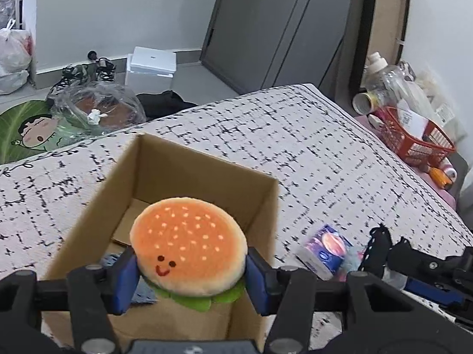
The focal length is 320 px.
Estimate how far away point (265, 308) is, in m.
0.100
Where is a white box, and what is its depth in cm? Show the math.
Location: (153, 83)
Opposite edges: (126, 70), (167, 90)
Size in the image = sqrt((167 - 126)^2 + (90 - 70)^2) = 46 px
Physical size: about 19.0 cm
Distance from the camera = focal length * physical size / size in the image = 320 * 19.0 / 46 = 132.2 cm
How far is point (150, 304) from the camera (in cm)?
28.5
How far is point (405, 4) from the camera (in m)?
0.784
